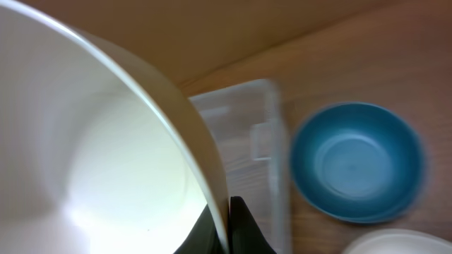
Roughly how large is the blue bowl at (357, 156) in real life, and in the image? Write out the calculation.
True size ≈ 17.0 cm
Edge pixels: (357, 102), (357, 222)
Apparent size = 222 − 102 = 120 px
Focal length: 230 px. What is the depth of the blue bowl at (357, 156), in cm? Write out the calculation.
Distance from the camera = focal length × true size ÷ apparent size = 230 × 17.0 ÷ 120 = 32.6 cm
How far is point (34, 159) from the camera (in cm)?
14.6
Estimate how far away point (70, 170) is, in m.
0.150
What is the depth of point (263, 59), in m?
0.545
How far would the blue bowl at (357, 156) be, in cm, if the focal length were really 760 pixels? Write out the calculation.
Distance from the camera = focal length × true size ÷ apparent size = 760 × 17.0 ÷ 120 = 107.7 cm
